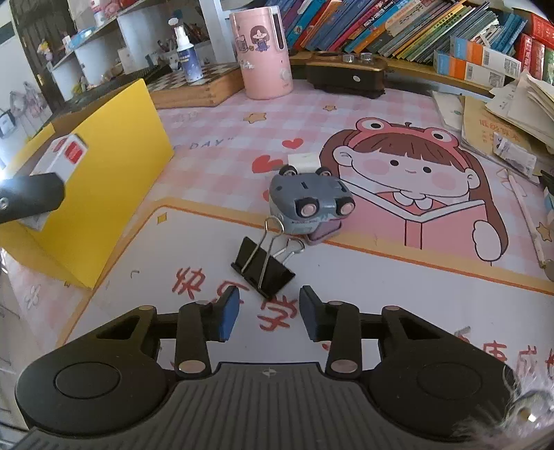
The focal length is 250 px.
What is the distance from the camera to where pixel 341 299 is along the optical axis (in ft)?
0.532

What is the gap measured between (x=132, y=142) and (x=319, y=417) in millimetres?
290

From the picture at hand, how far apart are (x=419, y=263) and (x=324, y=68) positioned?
1.113ft

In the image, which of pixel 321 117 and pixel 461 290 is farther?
pixel 321 117

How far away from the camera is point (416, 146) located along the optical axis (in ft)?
0.832

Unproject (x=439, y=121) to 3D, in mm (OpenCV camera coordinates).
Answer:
(244, -154, 284)

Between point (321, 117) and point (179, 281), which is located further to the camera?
point (321, 117)

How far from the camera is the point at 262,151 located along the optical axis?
0.289 metres

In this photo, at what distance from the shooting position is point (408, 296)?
0.152 meters

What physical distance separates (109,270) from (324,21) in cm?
56.8

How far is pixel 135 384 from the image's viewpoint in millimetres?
46

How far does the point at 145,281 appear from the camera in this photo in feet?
0.654

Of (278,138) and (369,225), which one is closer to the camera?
(369,225)

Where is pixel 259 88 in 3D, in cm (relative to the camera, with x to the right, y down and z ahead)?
(-1.2, -23.3, 38.1)

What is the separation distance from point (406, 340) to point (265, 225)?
160mm

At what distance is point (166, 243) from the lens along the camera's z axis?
22.2 cm

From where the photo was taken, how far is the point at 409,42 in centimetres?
34.7

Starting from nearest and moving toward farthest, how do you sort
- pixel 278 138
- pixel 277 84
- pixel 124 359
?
pixel 124 359 < pixel 278 138 < pixel 277 84

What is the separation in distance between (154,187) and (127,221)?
0.056 metres

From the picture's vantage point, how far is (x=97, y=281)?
8.18 inches

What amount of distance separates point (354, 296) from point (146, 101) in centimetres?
29.4

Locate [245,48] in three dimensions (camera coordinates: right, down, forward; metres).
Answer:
(-0.033, -0.283, 0.331)

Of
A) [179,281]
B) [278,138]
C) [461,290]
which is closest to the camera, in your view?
[461,290]
